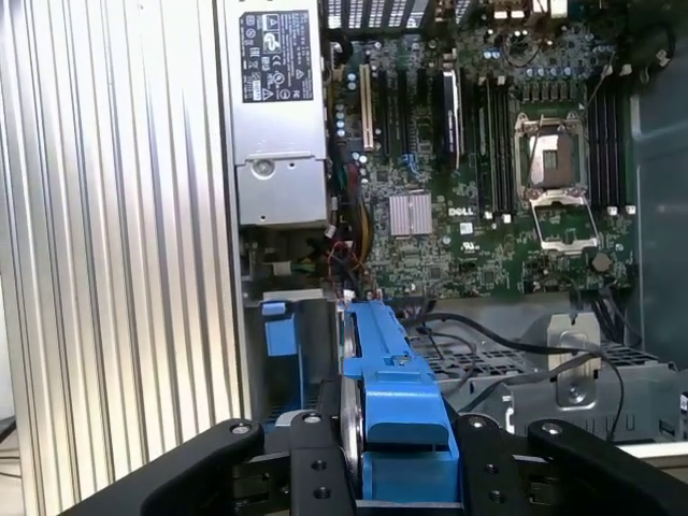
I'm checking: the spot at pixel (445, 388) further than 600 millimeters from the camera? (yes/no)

no

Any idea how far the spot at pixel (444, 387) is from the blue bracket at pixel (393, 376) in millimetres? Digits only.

302

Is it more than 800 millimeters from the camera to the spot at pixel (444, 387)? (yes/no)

no

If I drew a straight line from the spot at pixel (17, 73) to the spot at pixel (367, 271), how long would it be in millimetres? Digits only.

444

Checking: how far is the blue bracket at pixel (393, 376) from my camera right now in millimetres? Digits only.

106

